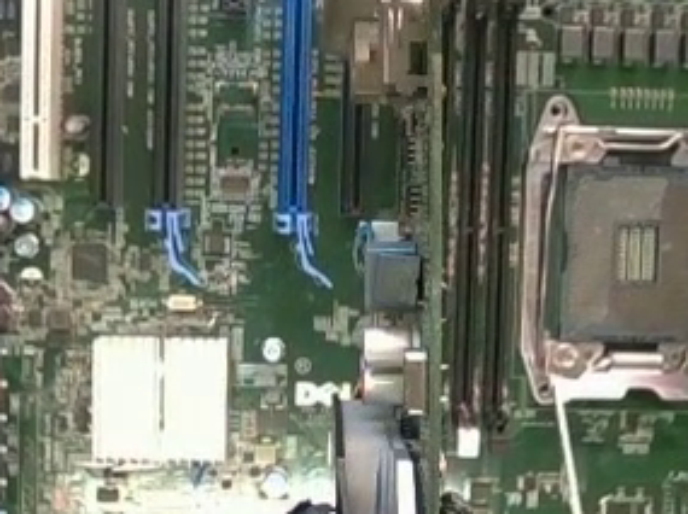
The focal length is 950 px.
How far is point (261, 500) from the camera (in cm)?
32.1
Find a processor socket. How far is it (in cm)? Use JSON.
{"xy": [633, 300], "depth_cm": 31.8}
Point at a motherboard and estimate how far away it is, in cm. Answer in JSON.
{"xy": [650, 155], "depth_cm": 31.6}
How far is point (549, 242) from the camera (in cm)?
31.6
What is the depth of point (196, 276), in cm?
31.4
